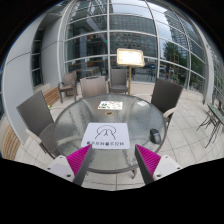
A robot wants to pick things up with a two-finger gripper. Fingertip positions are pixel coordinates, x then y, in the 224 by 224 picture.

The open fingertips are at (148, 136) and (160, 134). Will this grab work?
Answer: Yes

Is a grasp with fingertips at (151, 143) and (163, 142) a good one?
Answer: No

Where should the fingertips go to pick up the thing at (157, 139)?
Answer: [[149, 138], [161, 136]]

